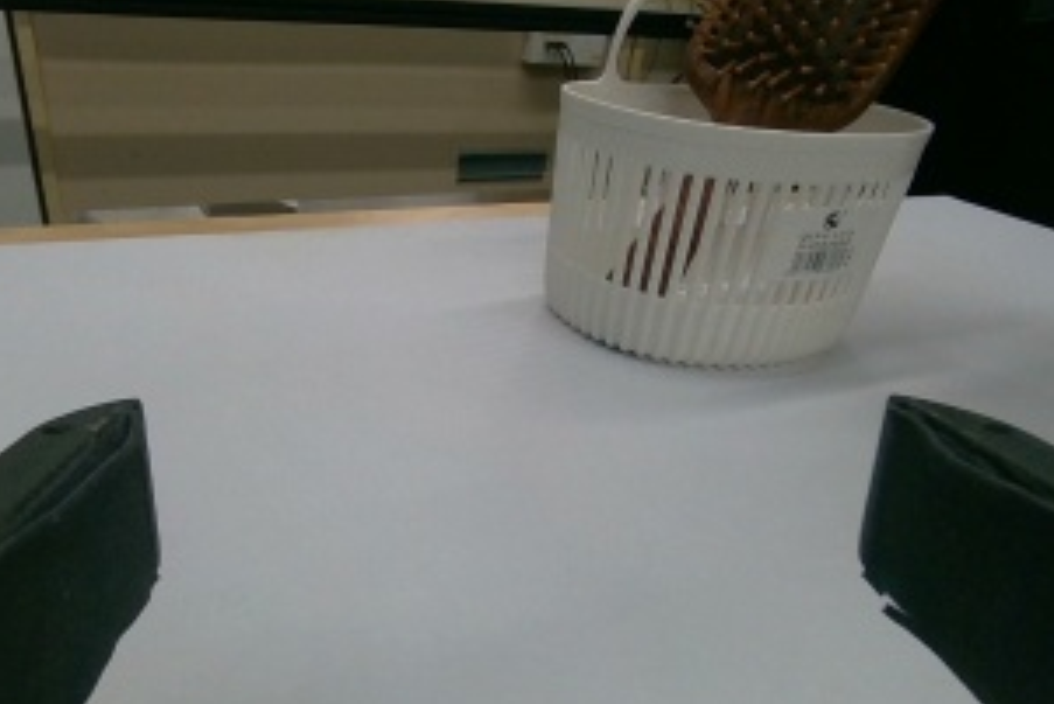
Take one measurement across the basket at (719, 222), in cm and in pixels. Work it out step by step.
Actual size ≈ 15.2 cm
Edge pixels: (561, 105), (860, 293)
Size in the image = √((860 − 561)² + (293 − 105)²) = 353 px
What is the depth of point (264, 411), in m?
0.28
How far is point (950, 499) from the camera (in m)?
0.08
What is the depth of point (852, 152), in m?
0.28
